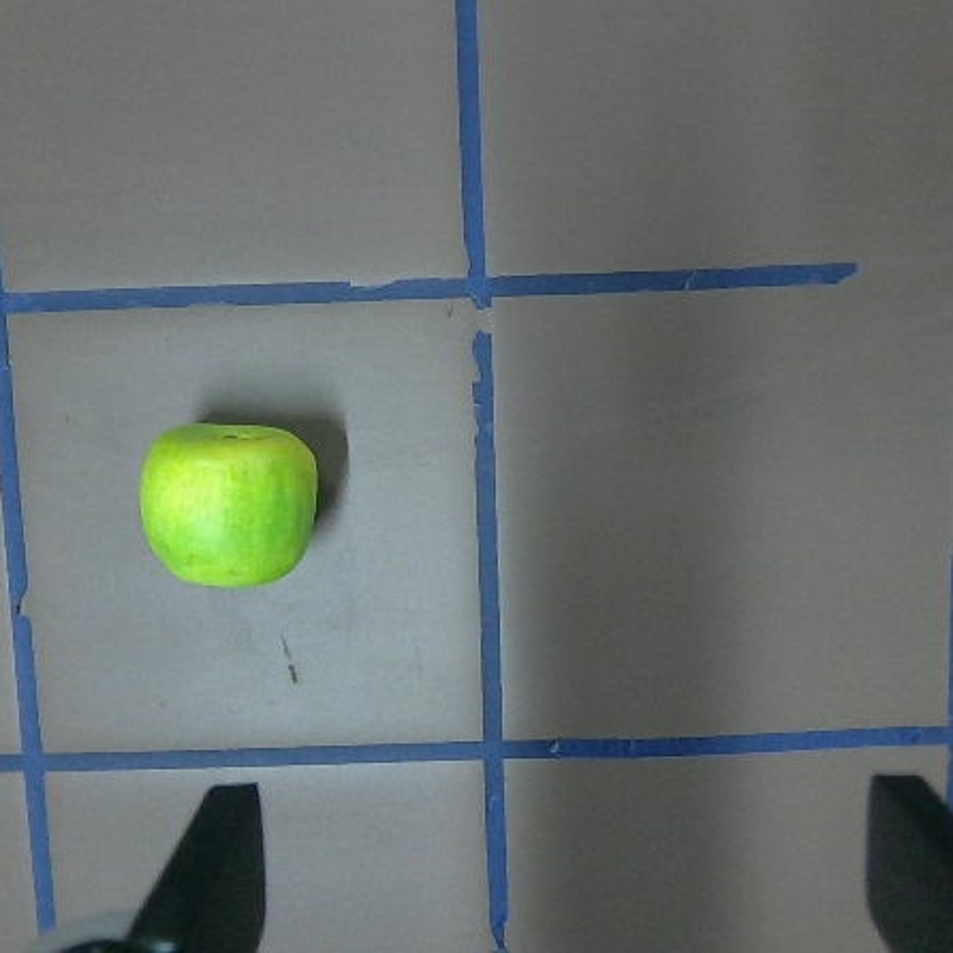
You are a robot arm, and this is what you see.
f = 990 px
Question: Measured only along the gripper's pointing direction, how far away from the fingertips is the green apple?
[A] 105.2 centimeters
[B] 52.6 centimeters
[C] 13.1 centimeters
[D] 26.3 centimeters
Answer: [D] 26.3 centimeters

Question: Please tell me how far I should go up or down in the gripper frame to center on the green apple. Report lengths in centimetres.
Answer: Up by 0.7 centimeters

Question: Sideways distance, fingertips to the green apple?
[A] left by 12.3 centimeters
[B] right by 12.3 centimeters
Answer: [A] left by 12.3 centimeters

